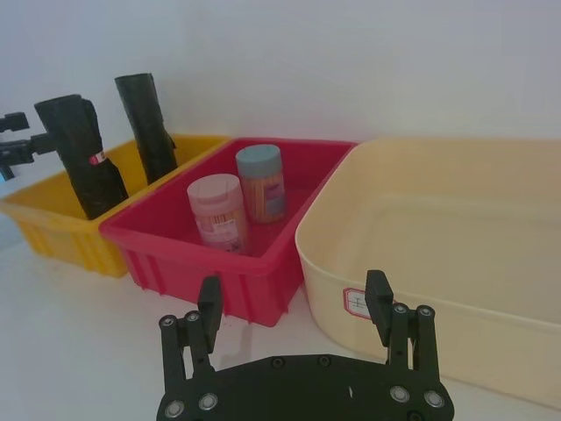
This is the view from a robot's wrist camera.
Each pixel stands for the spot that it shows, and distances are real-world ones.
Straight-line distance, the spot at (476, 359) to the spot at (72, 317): 0.32 m.
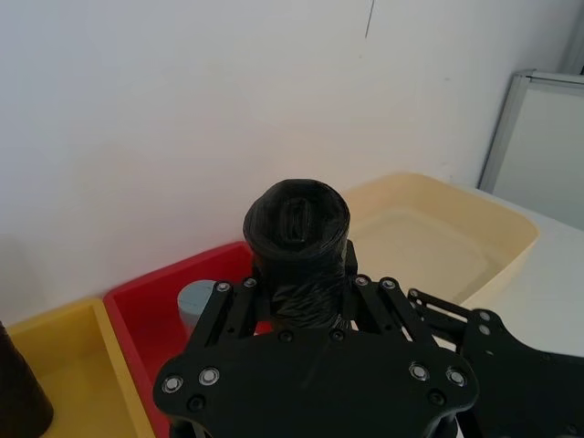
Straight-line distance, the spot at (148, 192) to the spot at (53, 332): 0.18 m.
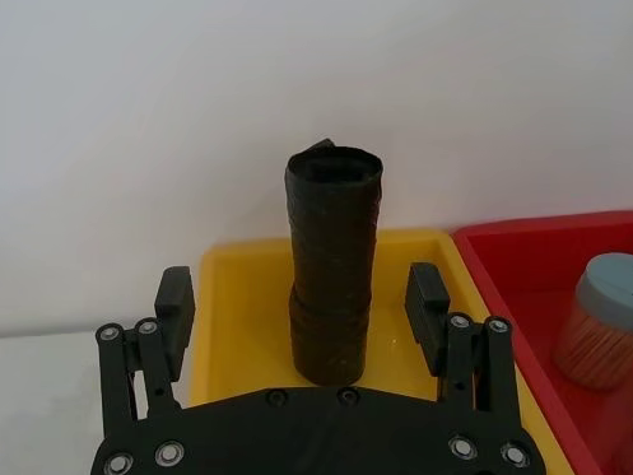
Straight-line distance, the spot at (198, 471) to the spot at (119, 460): 0.02 m.
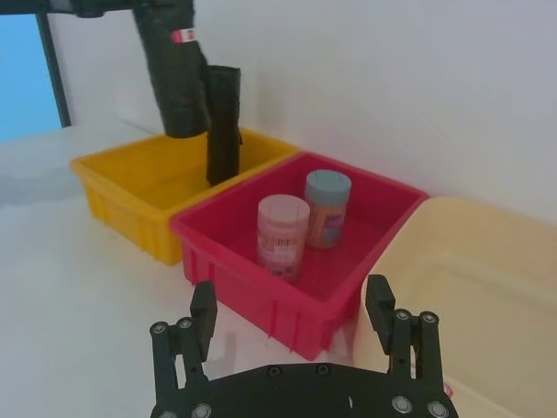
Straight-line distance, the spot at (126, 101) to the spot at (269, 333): 0.59 m.
